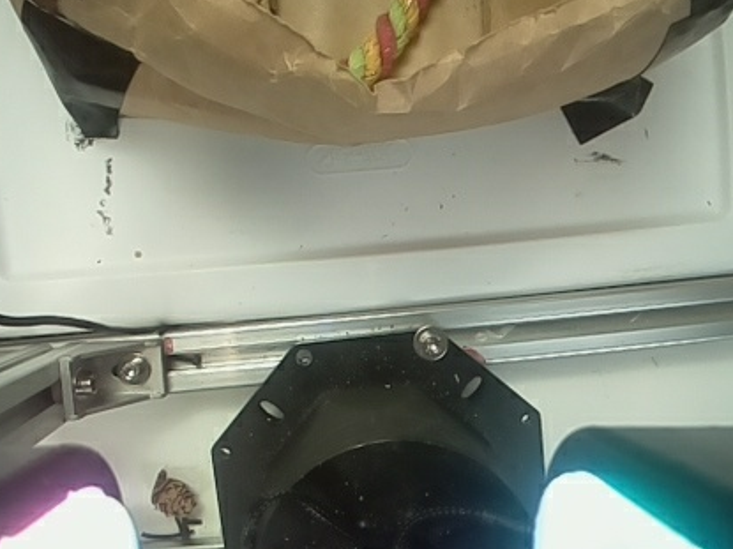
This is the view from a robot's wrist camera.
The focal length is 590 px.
[request] what is distance of the spot at (444, 320) to the camera
(in centimetres) Tell me briefly.
[reply] Roughly 30.0 cm from the viewpoint.
[request] What distance separates the spot at (612, 36) from the camera (centimetres)? Tell me briefly.
[reply] I'd say 17.0 cm.
[request] From the camera, how far is the spot at (204, 452) (centimetres)? Tell me briefly.
[reply] Maybe 31.5 cm.
[request] Next, the distance between the spot at (131, 454) and the spot at (612, 36). (in centimetres) Tell me briefly.
[reply] I get 29.8 cm.
[request] Give the 3D distance separating the spot at (530, 223) and the spot at (693, 110). (in centimetres) Tell me briefly.
[reply] approx 10.4 cm
